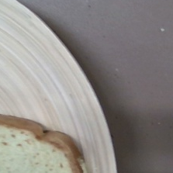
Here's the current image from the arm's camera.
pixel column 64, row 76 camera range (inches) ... 8.1
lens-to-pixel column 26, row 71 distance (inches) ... 8.4
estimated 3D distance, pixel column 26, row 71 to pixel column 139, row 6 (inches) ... 3.7
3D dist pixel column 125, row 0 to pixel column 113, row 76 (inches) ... 2.2
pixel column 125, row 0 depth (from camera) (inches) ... 8.8
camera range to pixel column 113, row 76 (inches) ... 9.1
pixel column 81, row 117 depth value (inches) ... 8.3
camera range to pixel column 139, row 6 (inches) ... 8.8
